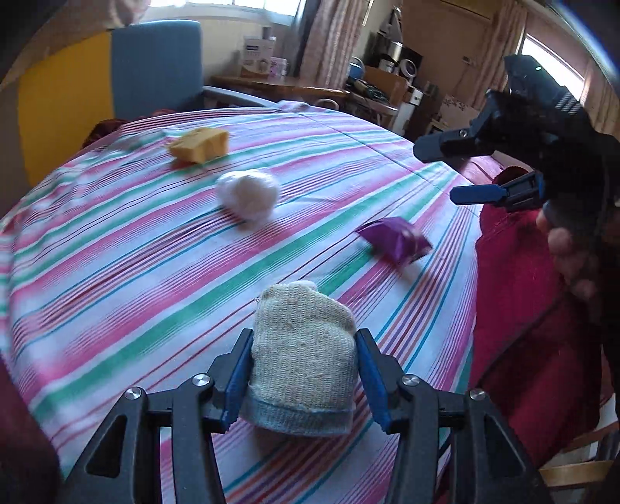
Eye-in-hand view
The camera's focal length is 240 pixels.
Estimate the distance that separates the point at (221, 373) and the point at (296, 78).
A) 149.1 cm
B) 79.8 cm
A
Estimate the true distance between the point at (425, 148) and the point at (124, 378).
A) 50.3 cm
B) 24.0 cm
B
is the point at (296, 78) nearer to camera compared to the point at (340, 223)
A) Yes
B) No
B
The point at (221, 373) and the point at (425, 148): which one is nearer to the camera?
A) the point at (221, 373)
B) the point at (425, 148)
A
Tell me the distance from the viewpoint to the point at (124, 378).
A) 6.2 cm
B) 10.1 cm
B
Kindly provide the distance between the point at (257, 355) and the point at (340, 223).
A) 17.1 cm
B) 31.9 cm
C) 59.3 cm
A
